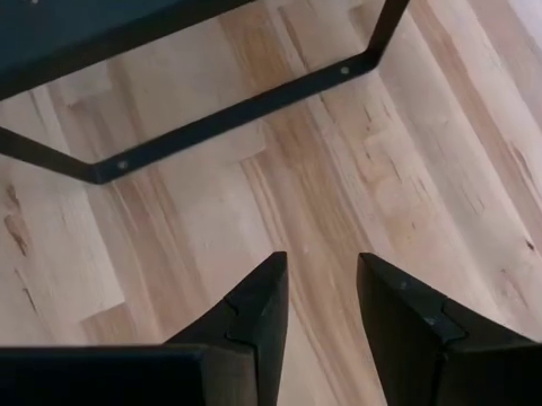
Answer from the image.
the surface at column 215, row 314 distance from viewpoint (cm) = 6.8
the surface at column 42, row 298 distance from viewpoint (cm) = 24.9
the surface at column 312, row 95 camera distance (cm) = 26.1
